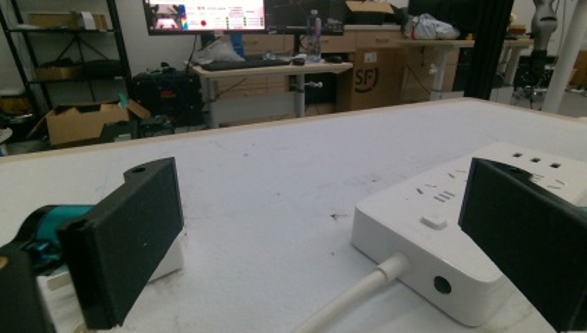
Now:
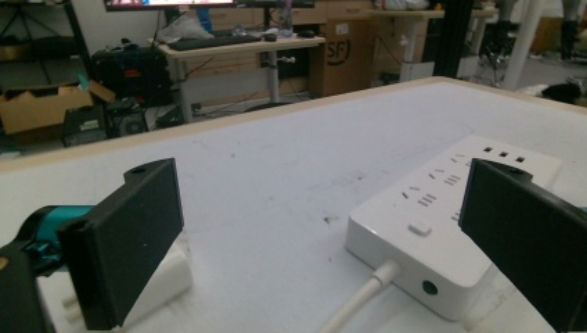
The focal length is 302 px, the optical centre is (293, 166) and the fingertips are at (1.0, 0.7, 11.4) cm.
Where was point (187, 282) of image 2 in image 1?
[178, 264]
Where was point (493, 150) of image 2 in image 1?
[523, 156]
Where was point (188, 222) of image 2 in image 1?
[190, 211]
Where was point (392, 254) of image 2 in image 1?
[400, 246]
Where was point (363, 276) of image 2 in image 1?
[366, 271]
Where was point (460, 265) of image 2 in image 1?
[477, 260]
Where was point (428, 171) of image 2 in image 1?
[448, 171]
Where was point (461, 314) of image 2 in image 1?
[480, 319]
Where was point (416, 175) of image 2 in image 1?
[433, 174]
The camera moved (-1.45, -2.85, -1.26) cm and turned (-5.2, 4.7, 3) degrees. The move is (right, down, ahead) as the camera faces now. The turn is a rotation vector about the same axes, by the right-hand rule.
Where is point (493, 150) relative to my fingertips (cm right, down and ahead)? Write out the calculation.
Match in image 1: (523, 156)
Lens distortion: small
Without the rotation = (523, 156) rotated by (5.2, -4.7, -3) degrees = (486, 119)
Shift in y = 119 - 150 = -31 px
Pixels from centre = 119 - 166 = -47 px
Depth = (focal length · move down - pixels from centre · move ahead) / shift = (302 · (-2.85) - (-47) · (-1.26)) / (-31) = (-860.7 - 59.22) / (-31) = -919.92 / (-31) = 29.7 cm
Right of the camera ≈ 19.9 cm
Down from the camera ≈ -1.6 cm
Offset = (right, down, depth) - fingertips = (19.9, -1.6, 29.7) - (1.0, 0.7, 11.4) = (18.9, -2.3, 18.3) cm
If I closed now, would that point be between the fingertips? no
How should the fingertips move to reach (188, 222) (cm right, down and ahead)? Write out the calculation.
Match in image 1: (190, 211)
Lens distortion: small
Without the rotation = (190, 211) rotated by (5.2, -4.7, -3) degrees = (165, 190)
Shift in y = 190 - 222 = -32 px
Pixels from centre = 190 - 166 = 24 px
Depth = (focal length · move down - pixels from centre · move ahead) / shift = (302 · (-2.85) - 24 · (-1.26)) / (-32) = (-860.7 - (-30.24)) / (-32) = -830.46 / (-32) = 26.0 cm
Right of the camera = (x - centre x) · depth / focal length = (188 - 293) · 26.0 / 302 = -9.0 cm
Down from the camera = (y - centre y) · depth / focal length = (222 - 166) · 26.0 / 302 = 4.8 cm
Offset = (right, down, depth) - fingertips = (-9.0, 4.8, 26.0) - (1.0, 0.7, 11.4) = (-10.0, 4.1, 14.6) cm
If I closed now, would that point be between the fingertips? no
